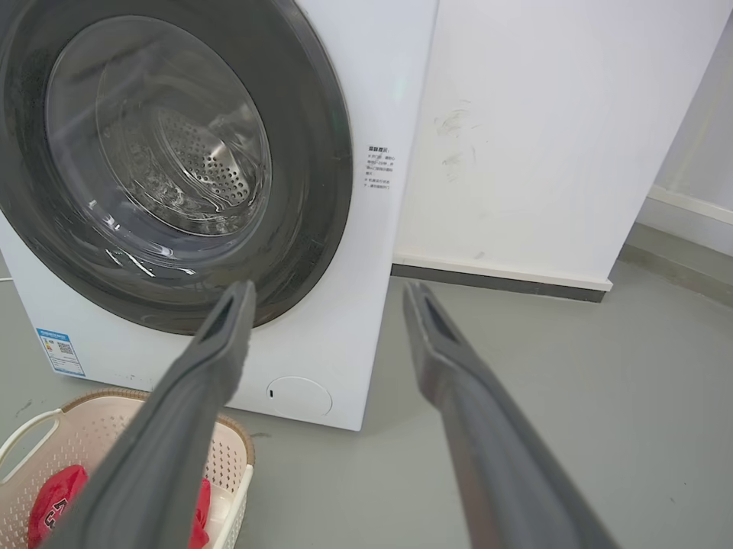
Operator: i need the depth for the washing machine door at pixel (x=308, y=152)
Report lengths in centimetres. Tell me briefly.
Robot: 39.2 centimeters, roughly.
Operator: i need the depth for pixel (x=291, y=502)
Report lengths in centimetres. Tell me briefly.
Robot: 58.0 centimeters, roughly.
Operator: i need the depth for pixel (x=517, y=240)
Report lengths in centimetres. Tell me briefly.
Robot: 110.1 centimeters, roughly.
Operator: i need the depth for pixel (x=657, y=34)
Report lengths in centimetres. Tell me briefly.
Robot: 84.7 centimeters, roughly.
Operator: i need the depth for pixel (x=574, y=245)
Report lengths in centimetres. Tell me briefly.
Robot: 110.6 centimeters, roughly.
